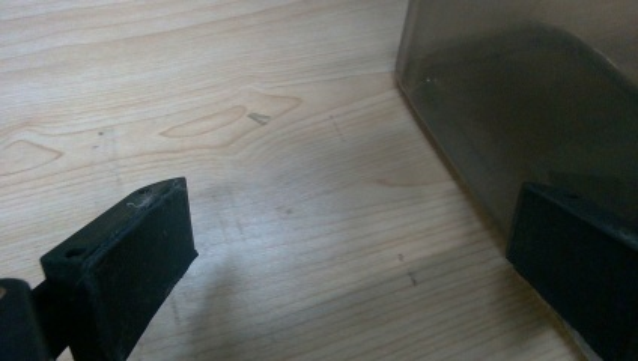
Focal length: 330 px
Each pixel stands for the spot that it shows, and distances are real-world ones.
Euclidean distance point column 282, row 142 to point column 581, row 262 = 10.7 centimetres.
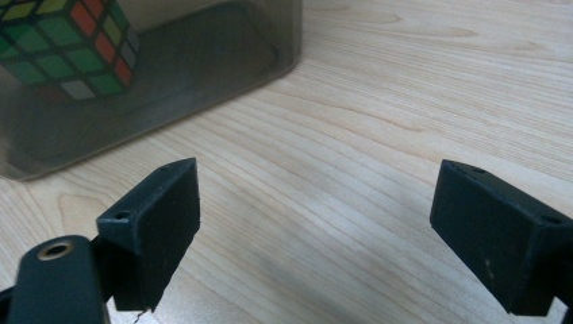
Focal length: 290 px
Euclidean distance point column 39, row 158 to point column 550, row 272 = 20.9 centimetres.
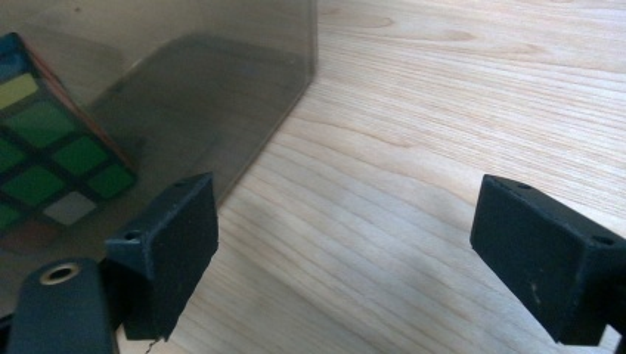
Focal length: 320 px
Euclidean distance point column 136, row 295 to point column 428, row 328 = 8.9 centimetres.
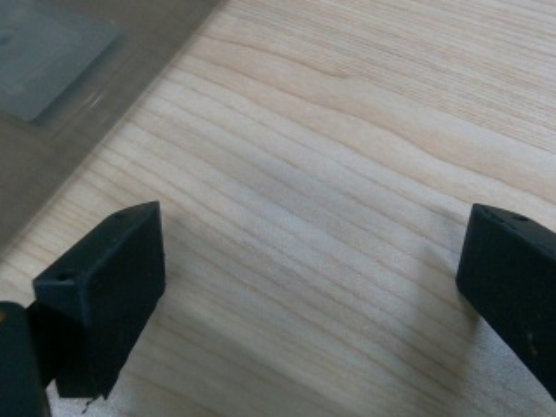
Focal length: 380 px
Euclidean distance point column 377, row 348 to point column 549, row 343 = 3.8 centimetres.
